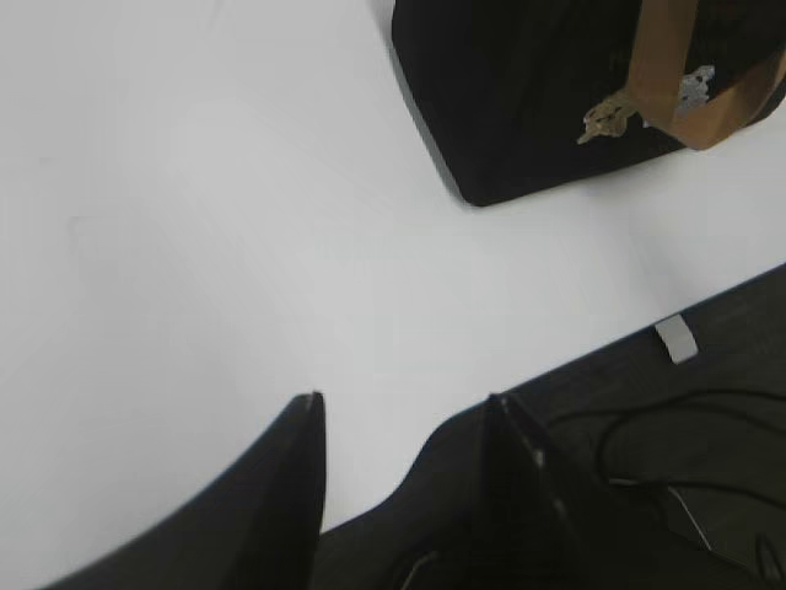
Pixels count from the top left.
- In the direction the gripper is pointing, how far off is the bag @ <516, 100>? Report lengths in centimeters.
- Around 19.2 centimeters
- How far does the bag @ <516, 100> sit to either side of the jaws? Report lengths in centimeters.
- Right: 5.3 centimeters
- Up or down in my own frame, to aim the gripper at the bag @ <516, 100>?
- Up
